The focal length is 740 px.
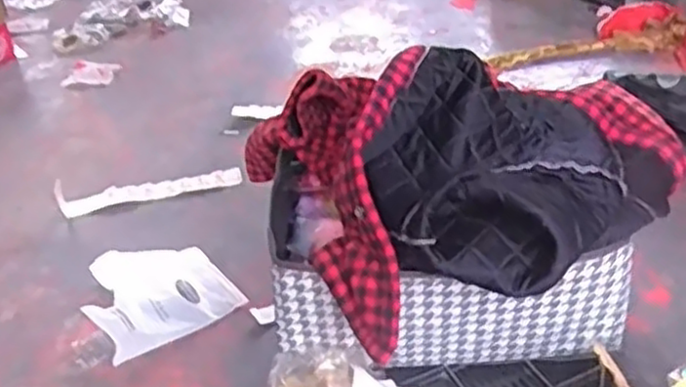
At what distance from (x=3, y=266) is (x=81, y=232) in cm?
16.6

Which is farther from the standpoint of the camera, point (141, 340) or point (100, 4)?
point (100, 4)

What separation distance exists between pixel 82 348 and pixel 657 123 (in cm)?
97.3

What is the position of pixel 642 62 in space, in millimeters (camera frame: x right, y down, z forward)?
(847, -371, 2071)

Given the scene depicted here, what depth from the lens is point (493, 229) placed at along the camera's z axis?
0.738 meters

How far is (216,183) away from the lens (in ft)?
5.511

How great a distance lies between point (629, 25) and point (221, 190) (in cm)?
130.1

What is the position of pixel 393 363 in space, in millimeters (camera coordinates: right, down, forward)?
(61, 202, 882)

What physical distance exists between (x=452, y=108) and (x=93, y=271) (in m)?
0.905

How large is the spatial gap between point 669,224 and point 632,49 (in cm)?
84.2

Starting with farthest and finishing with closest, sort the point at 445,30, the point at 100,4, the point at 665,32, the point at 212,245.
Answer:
the point at 100,4 > the point at 445,30 > the point at 665,32 > the point at 212,245

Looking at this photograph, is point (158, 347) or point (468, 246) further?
point (158, 347)

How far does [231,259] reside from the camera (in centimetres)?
149.7

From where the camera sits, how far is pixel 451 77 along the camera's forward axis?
2.654ft

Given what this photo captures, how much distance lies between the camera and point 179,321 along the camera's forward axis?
4.136 ft

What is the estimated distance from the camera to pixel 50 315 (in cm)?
134.9

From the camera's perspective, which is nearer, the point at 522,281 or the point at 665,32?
the point at 522,281

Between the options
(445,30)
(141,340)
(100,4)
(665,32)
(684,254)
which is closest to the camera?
(141,340)

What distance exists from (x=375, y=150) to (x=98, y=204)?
103.4 cm

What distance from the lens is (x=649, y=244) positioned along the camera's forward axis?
4.547ft

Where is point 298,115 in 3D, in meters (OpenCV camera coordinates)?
(-0.056, -0.097, 0.922)

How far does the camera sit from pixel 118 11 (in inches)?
101.73

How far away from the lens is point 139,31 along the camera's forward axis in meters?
2.482
